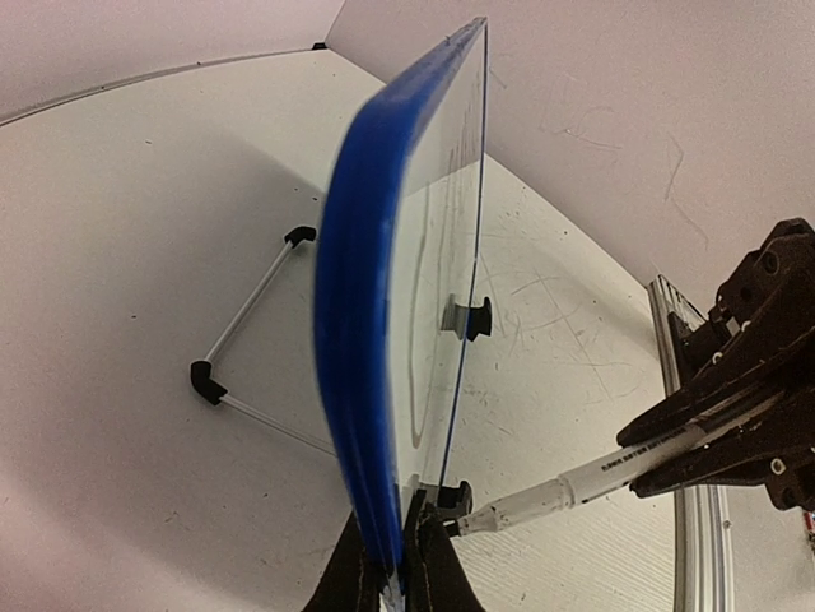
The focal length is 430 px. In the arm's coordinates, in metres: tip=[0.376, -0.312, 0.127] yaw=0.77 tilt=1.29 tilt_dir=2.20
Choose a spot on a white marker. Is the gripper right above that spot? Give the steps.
White marker: pixel (606, 474)
Spot straight below the gripper: (276, 579)
Gap right in the image ≈ 0.047 m
Gap up in the image ≈ 0.007 m
Image right, in the arm's axes = (cos(yaw), sin(yaw)) = (cos(0.77), sin(0.77)) = (0.718, 0.696)
Image up, in the arm's axes = (-sin(yaw), cos(yaw)) = (-0.696, 0.718)
Move = gap right × image right + gap up × image up = 0.047 × (0.718, 0.696) + 0.007 × (-0.696, 0.718) = (0.029, 0.038) m
New position = tip + move = (0.376, -0.312) + (0.029, 0.038) = (0.405, -0.274) m
Distance to move = √(0.029² + 0.038²) = 0.048 m
Lined up (within 0.02 m)? 0.048 ≥ 0.02, so no
